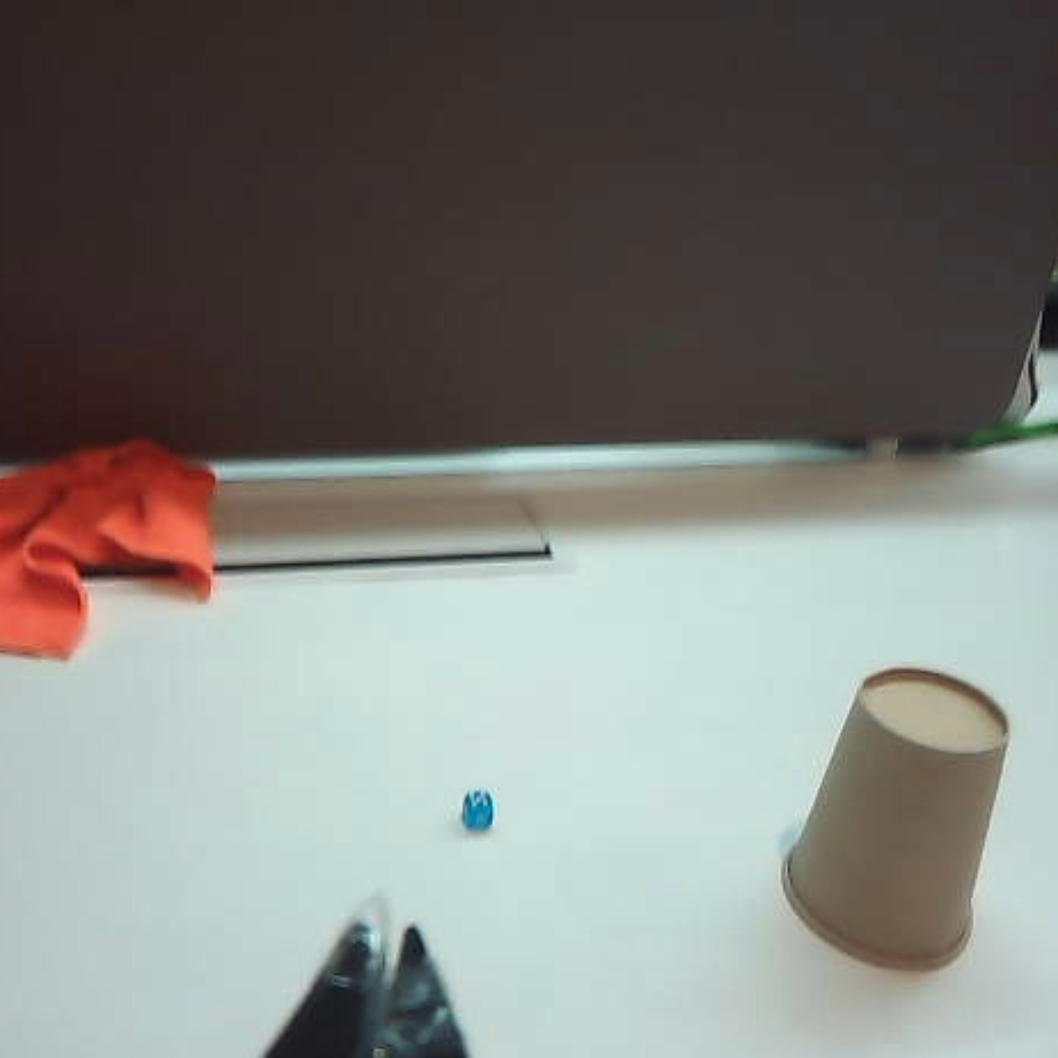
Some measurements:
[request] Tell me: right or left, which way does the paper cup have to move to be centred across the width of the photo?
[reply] left
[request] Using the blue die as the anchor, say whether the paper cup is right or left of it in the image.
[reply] right
